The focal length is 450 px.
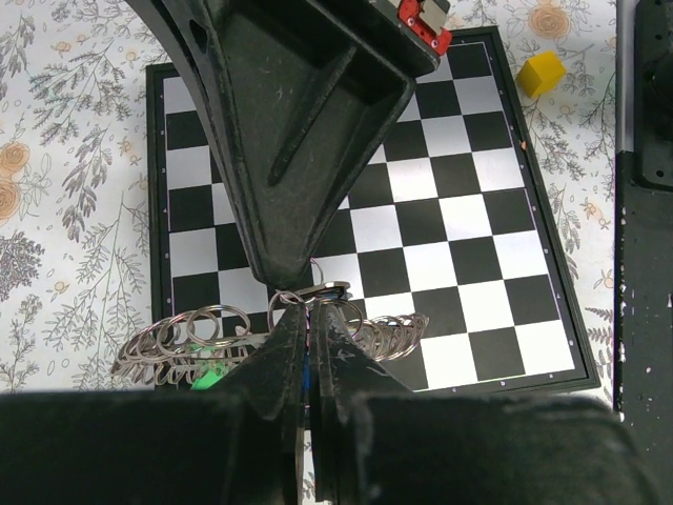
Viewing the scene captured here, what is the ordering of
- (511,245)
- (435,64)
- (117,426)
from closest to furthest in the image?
1. (117,426)
2. (435,64)
3. (511,245)

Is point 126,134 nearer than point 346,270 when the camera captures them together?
No

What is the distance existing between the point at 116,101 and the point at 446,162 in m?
0.299

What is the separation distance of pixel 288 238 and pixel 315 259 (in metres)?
0.200

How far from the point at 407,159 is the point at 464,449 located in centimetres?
35.5

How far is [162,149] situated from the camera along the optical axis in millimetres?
369

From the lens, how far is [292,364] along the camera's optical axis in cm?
9.0

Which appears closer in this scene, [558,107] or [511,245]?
[511,245]

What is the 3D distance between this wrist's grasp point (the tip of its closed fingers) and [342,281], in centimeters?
19.0

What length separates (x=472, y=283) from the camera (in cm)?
34.4

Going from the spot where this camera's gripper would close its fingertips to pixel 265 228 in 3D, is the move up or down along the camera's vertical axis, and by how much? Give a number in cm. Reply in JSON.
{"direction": "up", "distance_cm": 2.8}

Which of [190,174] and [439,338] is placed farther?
[190,174]

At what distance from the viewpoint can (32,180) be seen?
1.252ft

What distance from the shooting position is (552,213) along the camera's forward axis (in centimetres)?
36.1

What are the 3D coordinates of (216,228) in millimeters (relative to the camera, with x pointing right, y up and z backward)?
(-94, 19, -351)

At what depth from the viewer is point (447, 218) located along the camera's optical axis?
0.358 m

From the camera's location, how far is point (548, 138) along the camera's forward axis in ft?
1.327

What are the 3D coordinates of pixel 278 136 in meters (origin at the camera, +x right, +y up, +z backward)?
(-0.018, 0.036, -0.139)

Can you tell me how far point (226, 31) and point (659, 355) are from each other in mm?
386

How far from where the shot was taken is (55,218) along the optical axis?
0.372m

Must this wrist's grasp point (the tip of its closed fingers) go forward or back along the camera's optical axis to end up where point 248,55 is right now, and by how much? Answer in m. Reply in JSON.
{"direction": "back", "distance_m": 0.019}

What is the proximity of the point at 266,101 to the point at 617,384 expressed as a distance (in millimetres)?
348

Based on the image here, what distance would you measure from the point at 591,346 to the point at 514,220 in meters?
0.114

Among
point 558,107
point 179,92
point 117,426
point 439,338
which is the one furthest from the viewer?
point 558,107

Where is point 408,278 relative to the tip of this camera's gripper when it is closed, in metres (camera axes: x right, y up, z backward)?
(0.061, 0.001, -0.195)

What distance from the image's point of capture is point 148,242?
0.368 m

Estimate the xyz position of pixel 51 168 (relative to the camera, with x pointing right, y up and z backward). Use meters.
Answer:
(-0.250, 0.073, -0.385)
